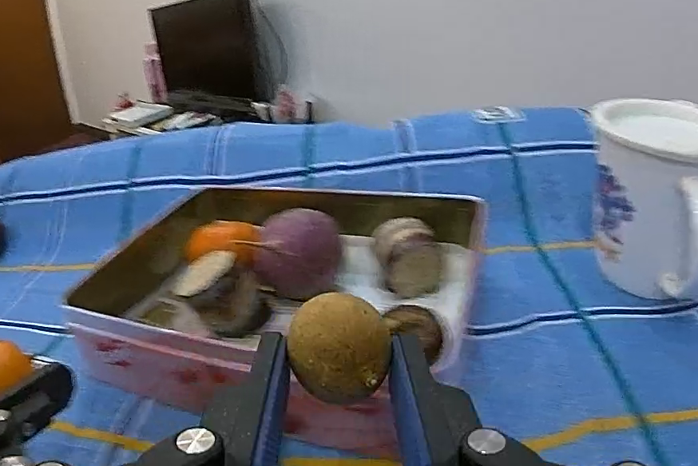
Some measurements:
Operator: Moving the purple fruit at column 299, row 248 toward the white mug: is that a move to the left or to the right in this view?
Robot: right
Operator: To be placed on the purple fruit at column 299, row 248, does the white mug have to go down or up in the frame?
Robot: down
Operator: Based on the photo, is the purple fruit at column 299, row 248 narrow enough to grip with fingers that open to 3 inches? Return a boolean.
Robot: True
